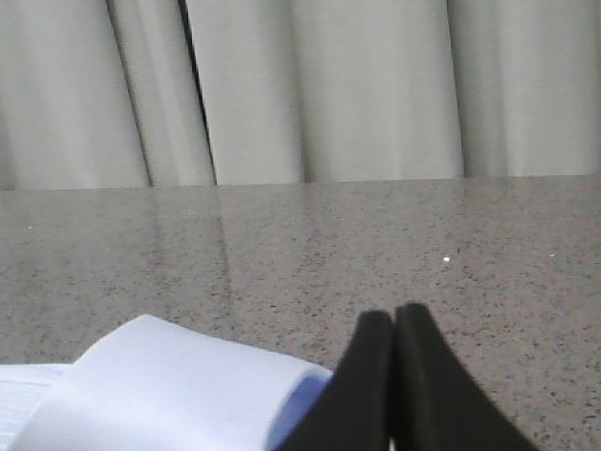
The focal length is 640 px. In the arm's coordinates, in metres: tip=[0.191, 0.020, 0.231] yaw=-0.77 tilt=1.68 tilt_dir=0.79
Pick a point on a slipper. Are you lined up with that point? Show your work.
Slipper: at (165, 417)
Going straight down, the gripper lands: below the image
Error right in the image ≈ -0.084 m
Error up in the image ≈ 0.086 m
Image right, in the arm's axes = (cos(yaw), sin(yaw)) = (cos(-0.77), sin(-0.77)) = (0.718, -0.696)
Image up, in the arm's axes = (-sin(yaw), cos(yaw)) = (0.696, 0.718)
Move = error right × image right + error up × image up = -0.084 × (0.718, -0.696) + 0.086 × (0.696, 0.718) = (0.000, 0.120) m
Target = tip + move = (0.191, 0.020) + (0.000, 0.120) = (0.191, 0.140) m
Distance to move = √(0.000² + 0.120²) = 0.120 m
Lined up (within 0.02 m)? 0.120 ≥ 0.02, so no
